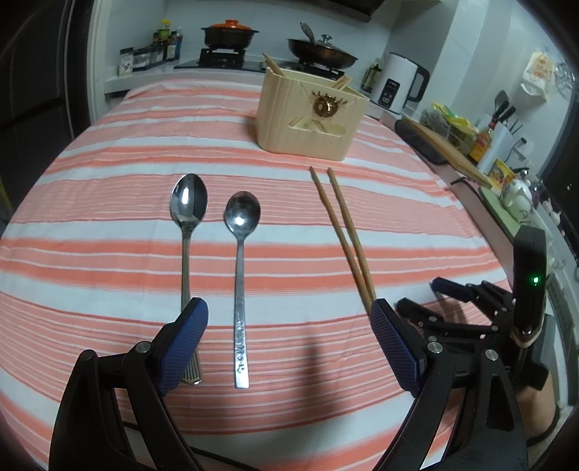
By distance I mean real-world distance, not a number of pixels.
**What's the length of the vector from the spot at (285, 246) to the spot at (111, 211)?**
approximately 7.9 inches

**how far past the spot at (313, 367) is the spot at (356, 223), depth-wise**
approximately 4.8 inches

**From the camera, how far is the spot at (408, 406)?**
approximately 5.1 inches

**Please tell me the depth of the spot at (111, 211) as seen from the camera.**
approximately 7.5 inches

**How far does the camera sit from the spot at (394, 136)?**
approximately 23.6 inches

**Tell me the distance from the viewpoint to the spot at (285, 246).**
approximately 8.6 inches

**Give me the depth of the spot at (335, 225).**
approximately 10.1 inches

